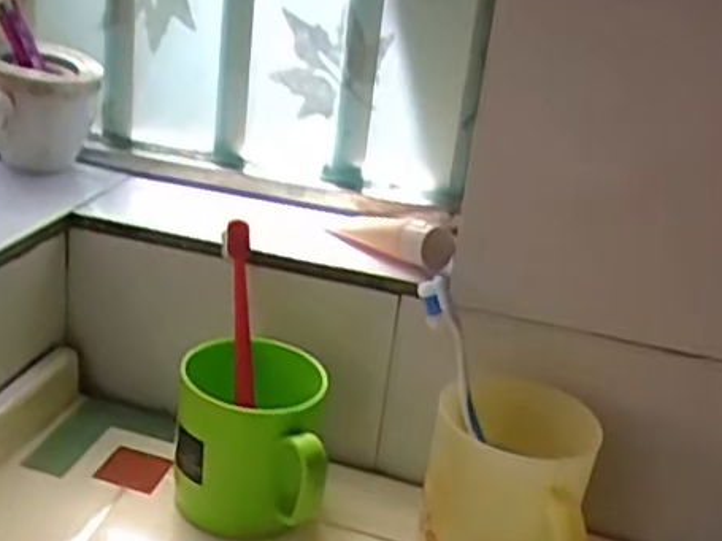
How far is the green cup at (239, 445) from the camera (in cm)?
56.0
